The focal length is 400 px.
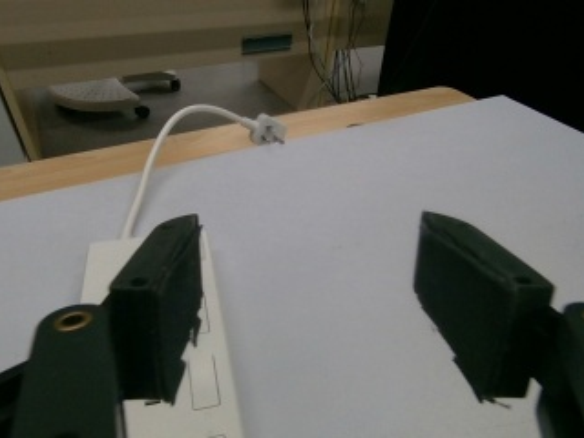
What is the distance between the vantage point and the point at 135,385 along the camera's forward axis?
0.072m

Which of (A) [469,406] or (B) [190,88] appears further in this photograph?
(B) [190,88]

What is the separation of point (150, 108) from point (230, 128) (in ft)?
5.083

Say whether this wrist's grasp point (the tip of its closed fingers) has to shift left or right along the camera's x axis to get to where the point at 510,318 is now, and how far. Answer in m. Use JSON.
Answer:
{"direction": "right", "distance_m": 0.036}

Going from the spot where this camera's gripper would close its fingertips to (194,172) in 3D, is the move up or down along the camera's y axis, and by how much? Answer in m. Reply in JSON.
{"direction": "up", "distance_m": 0.055}

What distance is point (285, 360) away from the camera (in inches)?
9.83

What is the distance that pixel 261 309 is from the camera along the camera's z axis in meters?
0.278

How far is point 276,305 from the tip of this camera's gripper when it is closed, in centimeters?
17.6

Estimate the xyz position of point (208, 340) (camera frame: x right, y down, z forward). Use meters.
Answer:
(-0.048, 0.070, 0.227)

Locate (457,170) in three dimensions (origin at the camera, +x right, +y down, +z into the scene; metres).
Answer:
(0.180, -0.053, 0.446)

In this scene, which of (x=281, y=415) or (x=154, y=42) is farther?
(x=154, y=42)

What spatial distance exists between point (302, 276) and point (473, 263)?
230 mm

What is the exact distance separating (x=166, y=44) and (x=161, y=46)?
0.067 ft

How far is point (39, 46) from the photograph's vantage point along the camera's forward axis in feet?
3.800

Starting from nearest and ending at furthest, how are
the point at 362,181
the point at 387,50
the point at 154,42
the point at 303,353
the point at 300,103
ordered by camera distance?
the point at 303,353, the point at 362,181, the point at 154,42, the point at 387,50, the point at 300,103

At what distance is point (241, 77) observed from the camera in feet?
7.387

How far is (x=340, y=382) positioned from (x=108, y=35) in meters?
1.365

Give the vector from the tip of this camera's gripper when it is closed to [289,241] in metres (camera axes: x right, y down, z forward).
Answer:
(-0.005, 0.012, 0.219)

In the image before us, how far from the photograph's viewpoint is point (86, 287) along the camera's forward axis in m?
0.246

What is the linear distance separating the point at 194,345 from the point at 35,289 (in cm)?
13.7

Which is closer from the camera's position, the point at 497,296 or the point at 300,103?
the point at 497,296

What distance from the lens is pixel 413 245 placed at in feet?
1.132

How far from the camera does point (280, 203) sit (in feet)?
1.223

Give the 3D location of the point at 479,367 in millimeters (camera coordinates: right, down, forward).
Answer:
(37, 29, 80)

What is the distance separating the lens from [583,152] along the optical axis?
50.2cm

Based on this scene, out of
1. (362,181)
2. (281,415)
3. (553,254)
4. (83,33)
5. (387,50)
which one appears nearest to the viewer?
(281,415)

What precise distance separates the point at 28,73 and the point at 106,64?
23.8cm
